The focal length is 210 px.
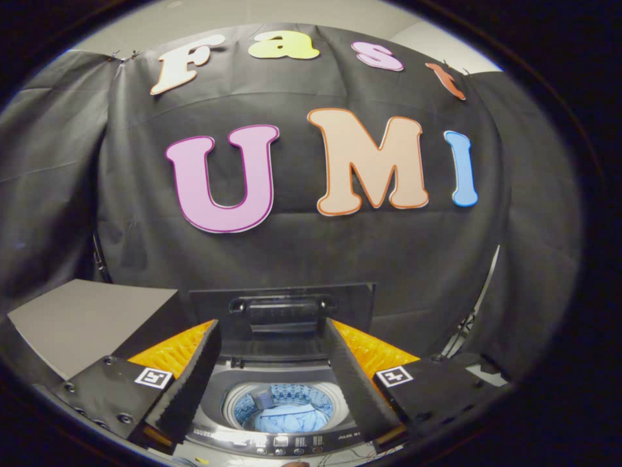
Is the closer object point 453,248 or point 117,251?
point 117,251

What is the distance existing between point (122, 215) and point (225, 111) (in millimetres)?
447

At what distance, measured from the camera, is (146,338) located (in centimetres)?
20.6

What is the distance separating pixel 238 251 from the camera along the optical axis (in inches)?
20.31

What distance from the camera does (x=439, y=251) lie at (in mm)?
578

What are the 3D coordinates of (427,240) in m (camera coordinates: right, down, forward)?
(0.348, 0.019, 0.564)

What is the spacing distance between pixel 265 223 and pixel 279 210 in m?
0.049

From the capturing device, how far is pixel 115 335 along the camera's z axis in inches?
6.20

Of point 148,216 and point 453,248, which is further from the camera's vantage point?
point 453,248

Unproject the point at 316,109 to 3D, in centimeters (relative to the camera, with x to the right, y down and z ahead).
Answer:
(2.9, -35.6, 44.8)

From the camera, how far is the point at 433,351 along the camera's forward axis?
2.238 feet

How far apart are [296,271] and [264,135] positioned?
15.72 inches

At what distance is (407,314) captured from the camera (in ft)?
1.997

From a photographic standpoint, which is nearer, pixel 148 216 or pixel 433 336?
pixel 148 216

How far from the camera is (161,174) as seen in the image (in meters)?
0.445

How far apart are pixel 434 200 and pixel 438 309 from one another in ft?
1.433

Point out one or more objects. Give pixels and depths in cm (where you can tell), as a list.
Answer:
- dark lid (281,311): 34.8 cm
- top-loading washing machine (273,380): 34.6 cm
- control panel (278,445)

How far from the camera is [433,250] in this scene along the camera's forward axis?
57.5cm
